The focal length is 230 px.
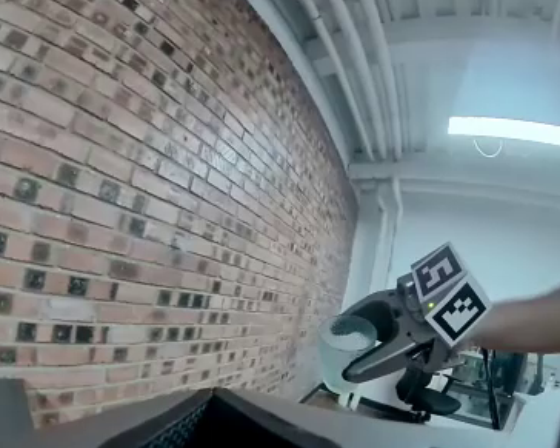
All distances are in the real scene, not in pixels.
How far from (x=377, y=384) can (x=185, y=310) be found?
2.530m

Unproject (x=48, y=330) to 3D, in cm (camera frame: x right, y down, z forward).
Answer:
(-48.9, 21.4, 30.3)

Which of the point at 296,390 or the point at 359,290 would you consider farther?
the point at 359,290

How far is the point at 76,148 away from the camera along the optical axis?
384 millimetres

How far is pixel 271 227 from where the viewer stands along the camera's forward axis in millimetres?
1128

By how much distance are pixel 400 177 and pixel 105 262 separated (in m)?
2.433

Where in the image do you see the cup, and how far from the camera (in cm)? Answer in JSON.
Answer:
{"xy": [357, 330], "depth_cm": 29.5}

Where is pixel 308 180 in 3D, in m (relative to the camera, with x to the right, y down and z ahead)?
(0.182, -0.272, 1.522)

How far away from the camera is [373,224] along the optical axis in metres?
2.919

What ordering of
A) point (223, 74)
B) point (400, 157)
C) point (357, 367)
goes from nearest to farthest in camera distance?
point (357, 367) < point (223, 74) < point (400, 157)

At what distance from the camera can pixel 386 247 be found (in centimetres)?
257.3

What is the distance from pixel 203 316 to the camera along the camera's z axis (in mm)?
745

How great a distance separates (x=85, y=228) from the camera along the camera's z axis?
40.3 centimetres

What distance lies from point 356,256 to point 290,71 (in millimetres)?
2171

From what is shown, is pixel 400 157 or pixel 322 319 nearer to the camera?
pixel 322 319

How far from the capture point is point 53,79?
322 mm

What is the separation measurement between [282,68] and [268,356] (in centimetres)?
160.3

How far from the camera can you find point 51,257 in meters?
0.331
